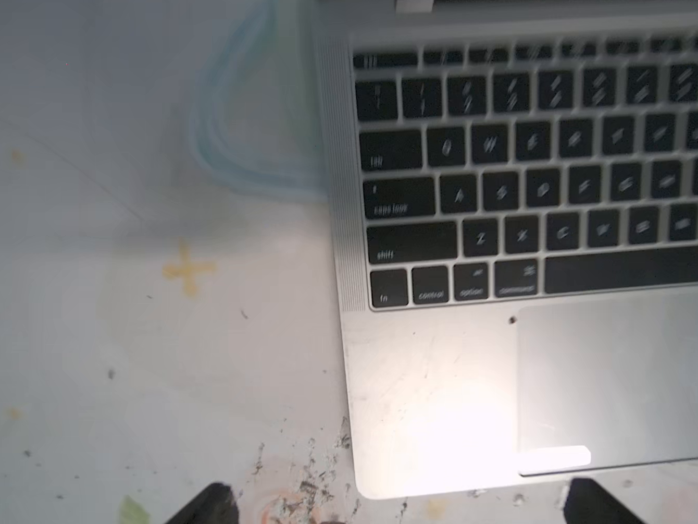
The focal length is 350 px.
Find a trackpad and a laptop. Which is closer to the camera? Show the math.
Trackpad: at (649, 379), depth ≈ 18.0 cm
Laptop: at (618, 138), depth ≈ 15.5 cm
Compare the depths: 15.5 < 18.0
Closer to the camera: laptop
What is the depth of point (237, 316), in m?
0.170
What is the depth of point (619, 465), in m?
0.193
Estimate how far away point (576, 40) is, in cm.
14.8
